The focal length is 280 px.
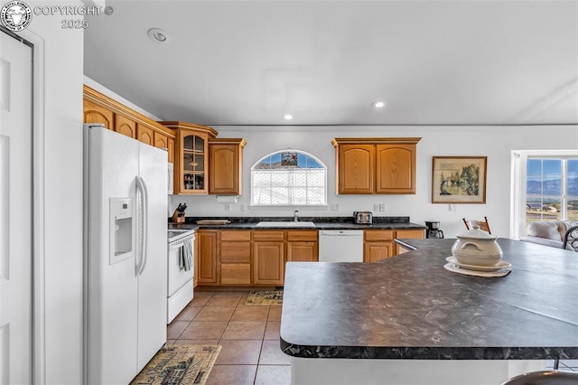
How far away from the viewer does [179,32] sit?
254 centimetres

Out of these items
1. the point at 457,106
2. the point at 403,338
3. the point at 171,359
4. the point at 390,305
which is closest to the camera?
the point at 403,338

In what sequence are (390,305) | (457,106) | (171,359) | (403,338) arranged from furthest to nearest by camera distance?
(457,106)
(171,359)
(390,305)
(403,338)

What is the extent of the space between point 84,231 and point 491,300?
6.70 ft

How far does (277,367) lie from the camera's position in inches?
84.0

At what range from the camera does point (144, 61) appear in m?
2.88

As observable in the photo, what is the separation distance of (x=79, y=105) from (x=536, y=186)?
600 cm

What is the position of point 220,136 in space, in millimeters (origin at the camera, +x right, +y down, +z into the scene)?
(-1088, -886, 4410)

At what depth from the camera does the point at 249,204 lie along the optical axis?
173 inches

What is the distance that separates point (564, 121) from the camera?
4.21 m

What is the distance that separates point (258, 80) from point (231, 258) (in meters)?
2.29

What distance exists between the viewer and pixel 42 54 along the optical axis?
1388 millimetres

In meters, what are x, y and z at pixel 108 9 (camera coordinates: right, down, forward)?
(-1.48, -1.50, 2.27)

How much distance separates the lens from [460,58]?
291 cm

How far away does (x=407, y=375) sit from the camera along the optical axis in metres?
0.81

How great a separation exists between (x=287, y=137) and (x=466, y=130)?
2.81 metres

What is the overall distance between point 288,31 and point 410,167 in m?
2.63

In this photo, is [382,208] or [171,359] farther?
[382,208]

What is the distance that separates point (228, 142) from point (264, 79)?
3.95ft

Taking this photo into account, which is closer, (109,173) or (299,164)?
(109,173)

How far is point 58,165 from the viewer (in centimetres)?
146

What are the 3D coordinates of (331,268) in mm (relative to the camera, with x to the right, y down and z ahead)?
(227, 404, 1463)

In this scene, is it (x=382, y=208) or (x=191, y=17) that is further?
(x=382, y=208)
